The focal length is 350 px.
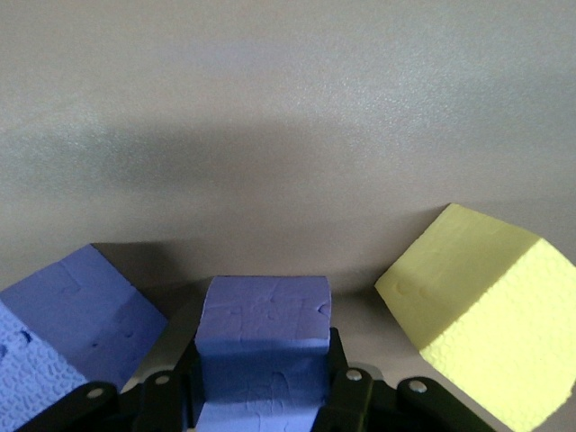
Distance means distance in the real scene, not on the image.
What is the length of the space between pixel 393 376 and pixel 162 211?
15.8 cm

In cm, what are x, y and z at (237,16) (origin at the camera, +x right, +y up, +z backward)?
(-2.4, 9.0, -15.5)

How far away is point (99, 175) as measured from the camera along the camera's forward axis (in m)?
0.17

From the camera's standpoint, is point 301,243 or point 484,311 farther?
point 301,243

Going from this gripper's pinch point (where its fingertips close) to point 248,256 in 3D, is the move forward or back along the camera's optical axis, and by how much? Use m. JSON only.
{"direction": "forward", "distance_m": 0.019}

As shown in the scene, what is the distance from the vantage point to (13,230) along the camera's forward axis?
180mm

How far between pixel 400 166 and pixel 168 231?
0.12 m

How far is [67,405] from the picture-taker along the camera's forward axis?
100 millimetres

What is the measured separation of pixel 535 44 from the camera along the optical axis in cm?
15.7

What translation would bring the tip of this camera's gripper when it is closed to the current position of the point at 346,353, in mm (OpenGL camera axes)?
(43, -17, -32)

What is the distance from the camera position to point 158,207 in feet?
0.58

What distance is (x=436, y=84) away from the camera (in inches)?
6.37

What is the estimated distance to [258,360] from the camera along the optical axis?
5.12 inches

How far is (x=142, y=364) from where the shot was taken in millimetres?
199

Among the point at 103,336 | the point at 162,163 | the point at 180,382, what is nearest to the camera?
the point at 180,382

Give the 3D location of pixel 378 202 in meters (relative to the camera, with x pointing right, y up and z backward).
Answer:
(0.044, 0.007, -0.175)

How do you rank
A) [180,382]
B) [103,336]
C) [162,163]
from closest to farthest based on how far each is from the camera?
[180,382]
[103,336]
[162,163]

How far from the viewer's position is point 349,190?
0.570ft

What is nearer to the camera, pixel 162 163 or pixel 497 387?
pixel 497 387

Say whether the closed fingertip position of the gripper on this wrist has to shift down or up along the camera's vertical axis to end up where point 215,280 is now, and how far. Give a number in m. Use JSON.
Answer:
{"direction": "up", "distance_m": 0.028}

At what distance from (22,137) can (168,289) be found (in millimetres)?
104

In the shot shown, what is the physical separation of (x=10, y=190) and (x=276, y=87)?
0.14 m

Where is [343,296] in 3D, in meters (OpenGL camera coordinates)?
(0.029, -0.043, -0.187)

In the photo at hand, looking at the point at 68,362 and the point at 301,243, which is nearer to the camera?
the point at 68,362

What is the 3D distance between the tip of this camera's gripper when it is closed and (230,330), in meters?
0.04

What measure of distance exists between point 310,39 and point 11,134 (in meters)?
0.15
